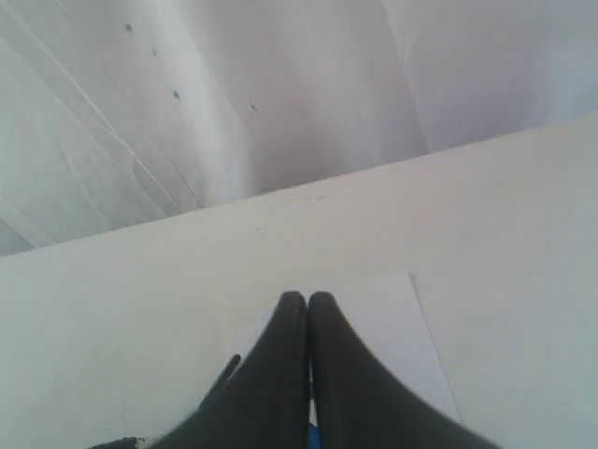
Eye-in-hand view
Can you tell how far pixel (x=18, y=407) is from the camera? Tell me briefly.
It's roughly 0.560 meters from the lens.
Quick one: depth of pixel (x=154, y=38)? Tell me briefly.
Around 0.630 meters.
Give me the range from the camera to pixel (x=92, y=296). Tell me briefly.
It's about 0.663 meters away.
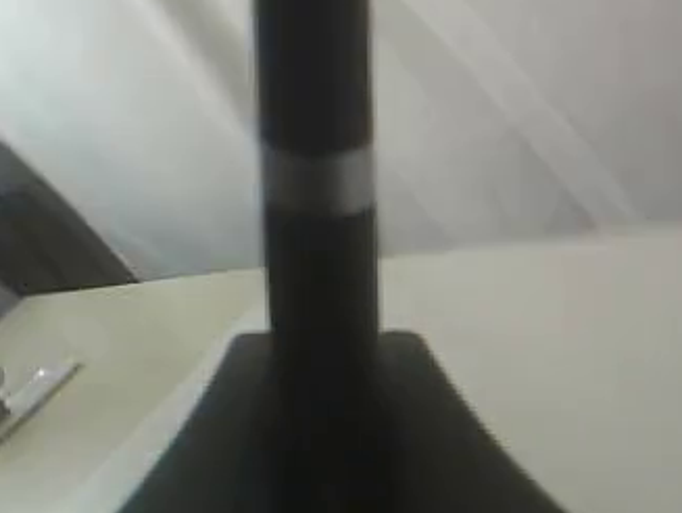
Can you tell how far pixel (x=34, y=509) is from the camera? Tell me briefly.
It's roughly 1.109 meters from the lens.
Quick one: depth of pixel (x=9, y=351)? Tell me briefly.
Around 1.981 meters.
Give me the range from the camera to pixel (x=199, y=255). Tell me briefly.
It's about 1.827 meters away.
